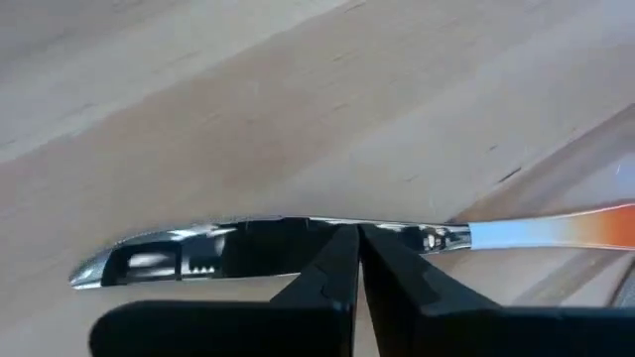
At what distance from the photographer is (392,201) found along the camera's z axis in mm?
118

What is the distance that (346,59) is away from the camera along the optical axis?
0.365 ft

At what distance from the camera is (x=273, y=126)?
0.11m

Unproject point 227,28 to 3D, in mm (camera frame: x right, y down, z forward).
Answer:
(-30, -49, 102)

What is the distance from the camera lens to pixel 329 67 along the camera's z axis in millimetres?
110

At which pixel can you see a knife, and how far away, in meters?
(297, 239), 0.107 meters

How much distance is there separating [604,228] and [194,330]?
17.1cm

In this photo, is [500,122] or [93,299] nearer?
[93,299]

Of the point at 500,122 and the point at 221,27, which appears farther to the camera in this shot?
the point at 500,122

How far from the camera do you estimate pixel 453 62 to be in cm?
12.0

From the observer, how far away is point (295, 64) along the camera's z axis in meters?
0.11

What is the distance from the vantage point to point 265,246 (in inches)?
4.13

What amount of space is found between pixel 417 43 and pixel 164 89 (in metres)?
0.09

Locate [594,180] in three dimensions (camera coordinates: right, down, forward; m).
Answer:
(0.119, 0.000, 0.138)

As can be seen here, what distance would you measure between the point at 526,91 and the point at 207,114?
123 millimetres

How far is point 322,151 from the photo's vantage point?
0.364 ft

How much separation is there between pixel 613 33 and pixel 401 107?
0.10 m
